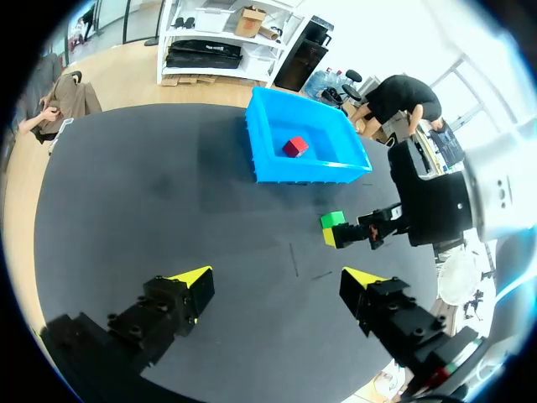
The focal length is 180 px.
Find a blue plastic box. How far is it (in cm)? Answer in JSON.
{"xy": [278, 117], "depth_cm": 33.3}
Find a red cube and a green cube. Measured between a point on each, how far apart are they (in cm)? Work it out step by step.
Red cube: at (295, 147), depth ≈ 29.3 cm
Green cube: at (332, 218), depth ≈ 27.6 cm
Difference in the image plane ≈ 13.5 cm
Depth difference = 29.3 - 27.6 = 1.7 cm
Total distance = √(difference in the image plane² + depth difference²) = √(13.5² + 1.7²) = 13.6 cm
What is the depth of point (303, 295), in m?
0.24
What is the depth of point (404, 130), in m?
1.98
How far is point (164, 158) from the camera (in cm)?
22.5
